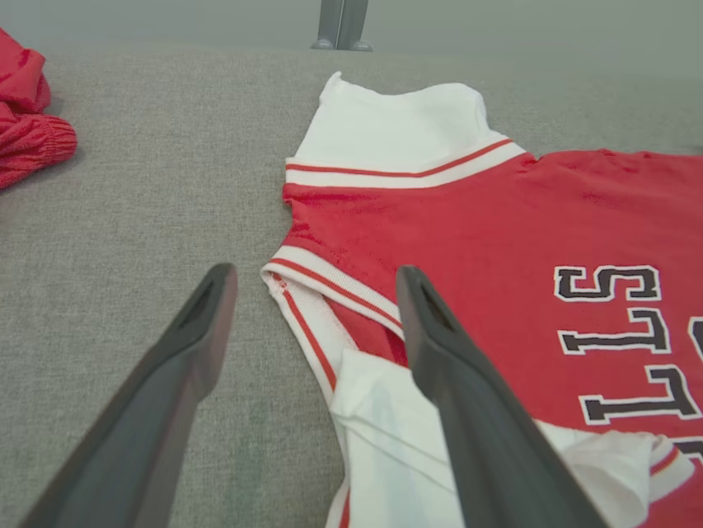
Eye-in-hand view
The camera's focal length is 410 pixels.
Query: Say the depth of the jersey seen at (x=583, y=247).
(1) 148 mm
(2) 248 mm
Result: (2) 248 mm
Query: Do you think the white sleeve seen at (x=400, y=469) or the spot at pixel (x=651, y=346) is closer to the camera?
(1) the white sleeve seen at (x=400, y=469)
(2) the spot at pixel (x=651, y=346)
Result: (1) the white sleeve seen at (x=400, y=469)
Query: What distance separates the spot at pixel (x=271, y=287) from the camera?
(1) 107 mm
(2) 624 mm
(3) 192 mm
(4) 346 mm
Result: (3) 192 mm
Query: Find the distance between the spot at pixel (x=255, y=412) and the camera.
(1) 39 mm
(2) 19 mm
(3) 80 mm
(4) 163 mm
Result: (4) 163 mm
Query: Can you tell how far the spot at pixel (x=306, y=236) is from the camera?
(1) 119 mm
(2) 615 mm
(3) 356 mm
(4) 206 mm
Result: (4) 206 mm
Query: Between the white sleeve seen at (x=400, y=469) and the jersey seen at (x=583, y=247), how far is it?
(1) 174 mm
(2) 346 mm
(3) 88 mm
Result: (1) 174 mm
